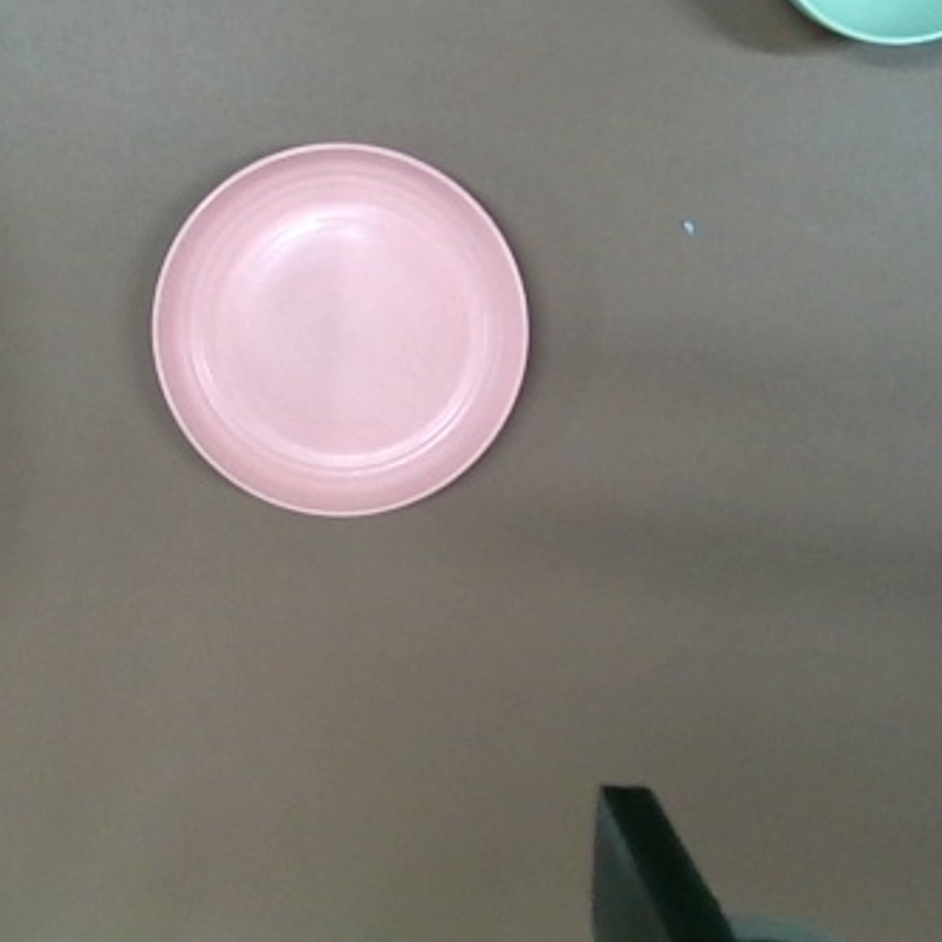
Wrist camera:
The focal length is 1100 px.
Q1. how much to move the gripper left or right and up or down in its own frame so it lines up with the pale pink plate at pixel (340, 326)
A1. right 0.9 centimetres, then up 8.0 centimetres

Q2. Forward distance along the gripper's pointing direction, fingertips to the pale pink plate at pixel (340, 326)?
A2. 44.1 centimetres

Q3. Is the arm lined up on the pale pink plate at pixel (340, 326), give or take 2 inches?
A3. no

